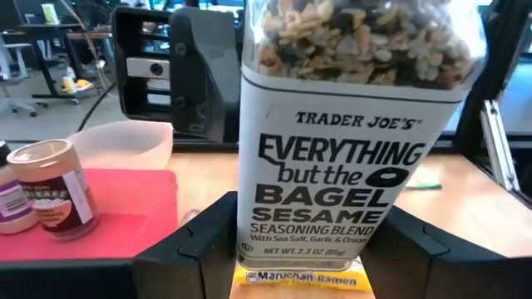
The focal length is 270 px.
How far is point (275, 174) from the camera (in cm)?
6.5
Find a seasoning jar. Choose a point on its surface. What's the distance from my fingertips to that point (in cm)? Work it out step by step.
Where the fingertips would meet: at (293, 199), depth ≈ 11.0 cm
Seasoning jar: at (45, 165), depth ≈ 28.0 cm
Forward = object depth - fingertip depth = 28.0 - 11.0 = 17.0 cm
Right of the fingertips ≈ -24.5 cm
Down from the fingertips ≈ -0.5 cm
Straight-line distance = sqrt(forward^2 + right^2 + down^2) = sqrt(17.0^2 + (-24.5)^2 + (-0.5)^2) = 29.8 cm
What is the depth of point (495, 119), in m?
0.442
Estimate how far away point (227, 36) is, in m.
0.114
